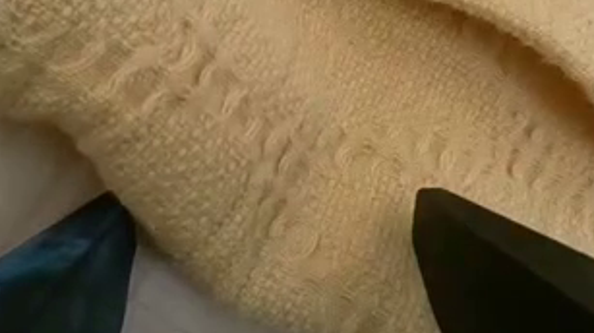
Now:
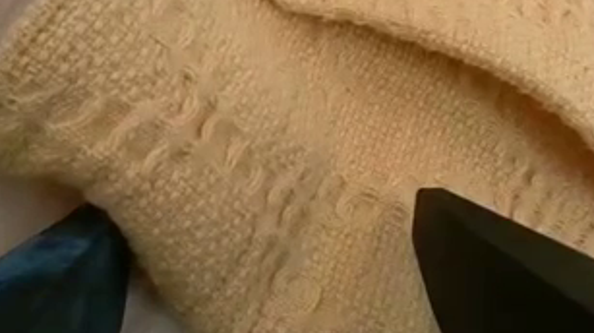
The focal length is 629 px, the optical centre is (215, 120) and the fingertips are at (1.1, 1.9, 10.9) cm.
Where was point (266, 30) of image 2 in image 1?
out of view
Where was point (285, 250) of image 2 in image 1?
[282, 197]
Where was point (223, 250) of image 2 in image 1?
[219, 195]
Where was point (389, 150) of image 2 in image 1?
[390, 102]
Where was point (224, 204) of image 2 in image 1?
[219, 150]
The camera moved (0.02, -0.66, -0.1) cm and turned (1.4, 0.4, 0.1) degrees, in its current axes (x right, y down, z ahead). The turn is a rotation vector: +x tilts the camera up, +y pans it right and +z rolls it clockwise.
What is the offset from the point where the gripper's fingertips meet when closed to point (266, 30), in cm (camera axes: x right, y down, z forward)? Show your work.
In image 1: out of view, so can't triangulate
Estimated depth ≈ 10.5 cm
Right of the camera = (x − centre x) × depth ÷ focal length = (266 − 215) × 10.5 ÷ 629 = 0.9 cm
Down from the camera = (y − centre y) × depth ÷ focal length = (30 − 120) × 10.5 ÷ 629 = -1.5 cm
From the fingertips = (right, down, depth) − fingertips = (0.9, -1.5, 10.5) − (1.1, 1.9, 10.9) = (-0.2, -3.4, -0.4) cm
If I closed now, would that point be between the fingertips? no
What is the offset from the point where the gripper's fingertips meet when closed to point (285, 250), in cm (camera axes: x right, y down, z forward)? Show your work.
In image 1: (282, 197)
Lens distortion: small
Corrected for the turn = (282, 197) rotated by (-1.4, -0.4, -0.1) degrees = (278, 212)
Disparity in y = 212 − 250 = -38 px
Pixels from centre = 212 − 120 = 92 px
Depth = (focal length × move down − pixels from centre × move ahead) ÷ disparity = (629 × (-0.66) − 92 × (-0.1)) ÷ (-38) = (-415.14 − (-9.2)) ÷ (-38) = -405.94 ÷ (-38) = 10.7 cm
Right of the camera = (x − centre x) × depth ÷ focal length = (285 − 215) × 10.7 ÷ 629 = 1.2 cm
Down from the camera = (y − centre y) × depth ÷ focal length = (250 − 120) × 10.7 ÷ 629 = 2.2 cm
From the fingertips = (right, down, depth) − fingertips = (1.2, 2.2, 10.7) − (1.1, 1.9, 10.9) = (0.1, 0.3, -0.2) cm
If I closed now, would that point be between the fingertips? yes
